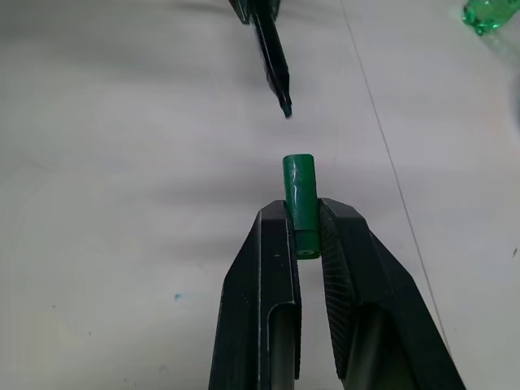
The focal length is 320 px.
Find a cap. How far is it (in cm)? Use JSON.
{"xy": [299, 200], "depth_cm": 9.6}
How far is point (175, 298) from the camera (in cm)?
19.0
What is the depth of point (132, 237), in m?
0.197
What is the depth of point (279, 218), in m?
0.081
